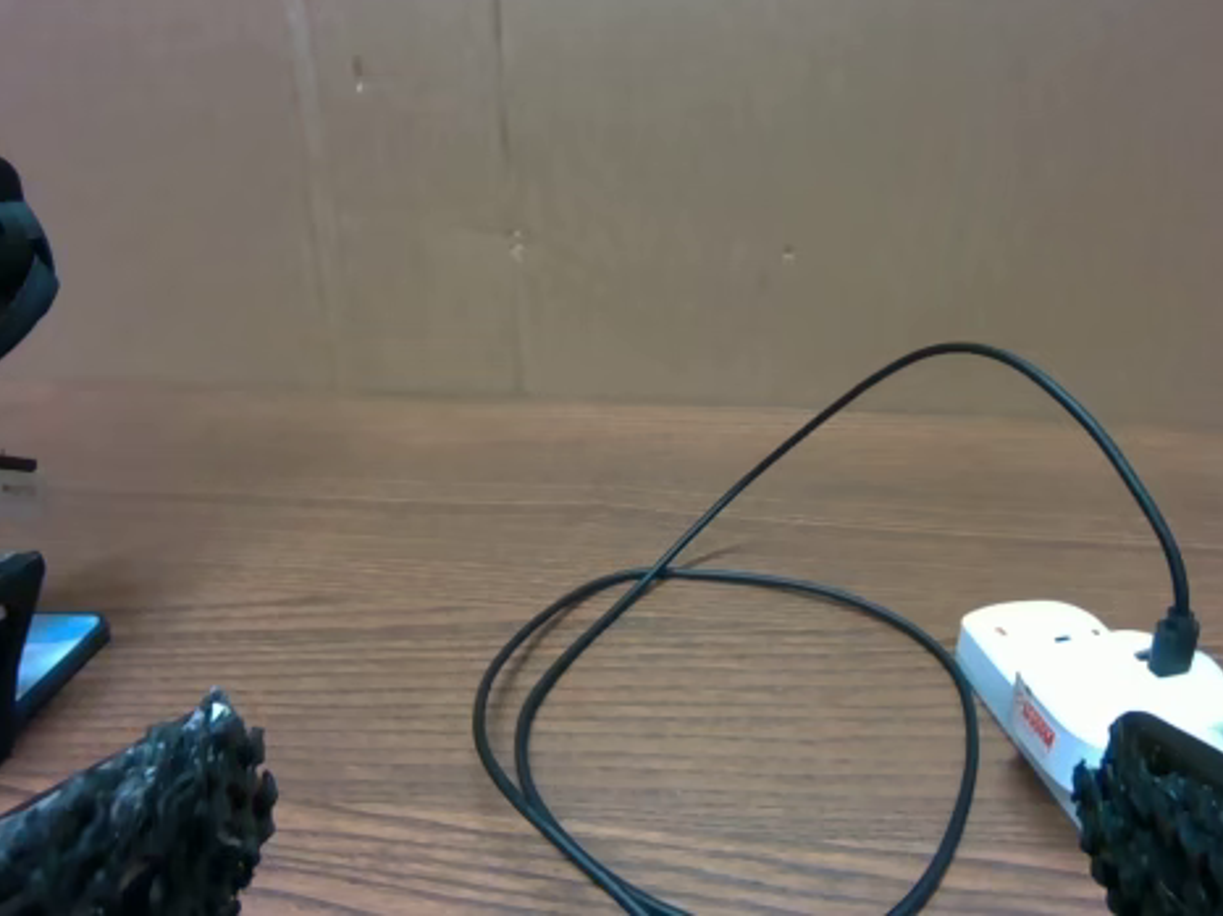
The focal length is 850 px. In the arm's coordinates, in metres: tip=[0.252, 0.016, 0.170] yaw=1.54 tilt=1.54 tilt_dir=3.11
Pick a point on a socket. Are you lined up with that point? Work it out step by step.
Socket: at (1053, 694)
Going straight down, the gripper lands: below the picture
Offset right in the picture ≈ 0.122 m
Offset up in the picture ≈ 0.151 m
Picture right, in the arm's axes = (cos(yaw), sin(yaw)) = (cos(1.54), sin(1.54)) = (0.031, 1.000)
Picture up, in the arm's axes = (-sin(yaw), cos(yaw)) = (-1.000, 0.031)
Move = offset right * picture right + offset up * picture up = 0.122 * (0.031, 1.000) + 0.151 * (-1.000, 0.031) = (-0.147, 0.127) m
New position = tip + move = (0.252, 0.016) + (-0.147, 0.127) = (0.105, 0.143) m
Distance to move = sqrt((-0.147)^2 + 0.127^2) = 0.194 m
Lined up (within 0.02 m)? 0.194 >= 0.02, so no
